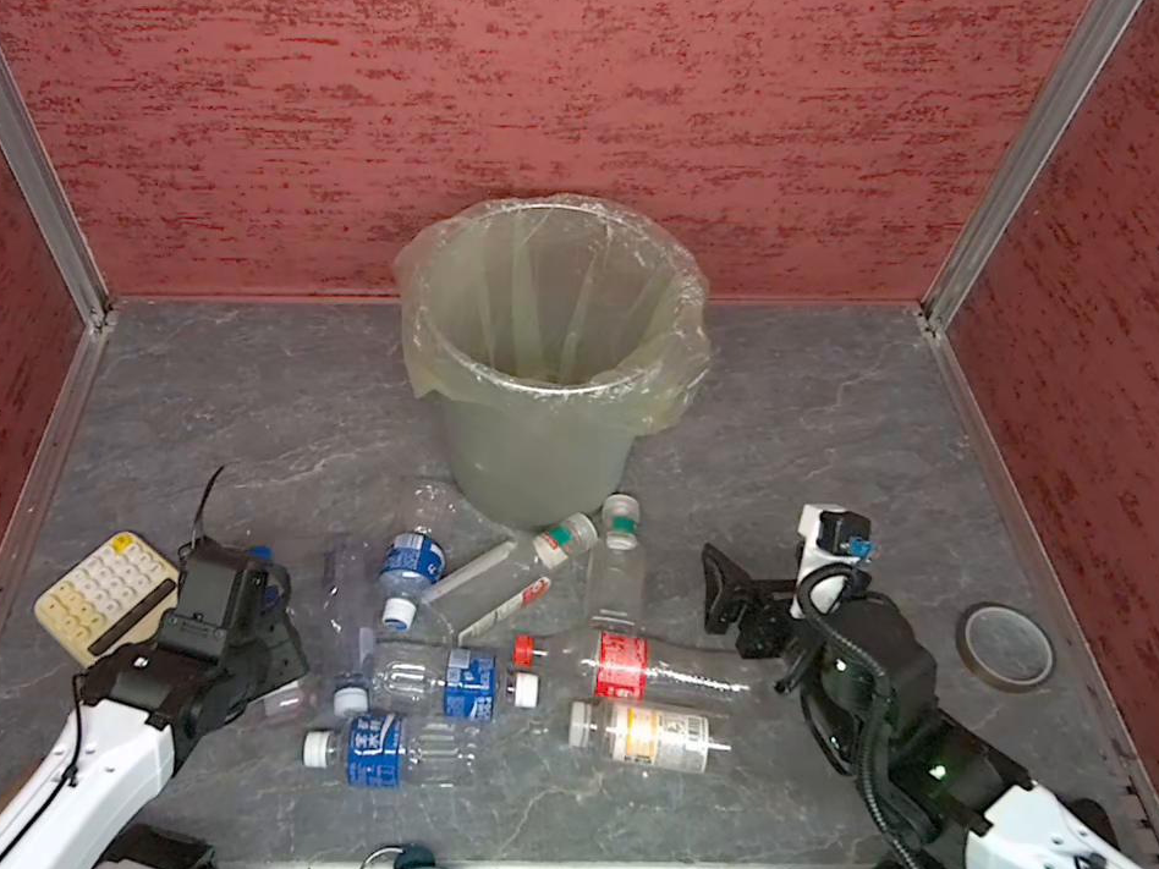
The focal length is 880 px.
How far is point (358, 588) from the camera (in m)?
0.940
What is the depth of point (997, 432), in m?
1.154
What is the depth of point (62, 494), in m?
1.051
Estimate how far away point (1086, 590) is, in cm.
98.9
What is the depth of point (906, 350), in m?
1.198
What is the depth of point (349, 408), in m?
1.126
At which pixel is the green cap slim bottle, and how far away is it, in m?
(503, 573), 0.967 m
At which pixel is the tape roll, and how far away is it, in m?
(1003, 639), 0.936 m
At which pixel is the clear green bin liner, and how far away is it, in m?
(599, 303), 0.980 m
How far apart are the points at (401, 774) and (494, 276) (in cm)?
51.3
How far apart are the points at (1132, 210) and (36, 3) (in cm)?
116.6
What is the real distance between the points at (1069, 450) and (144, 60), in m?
1.135
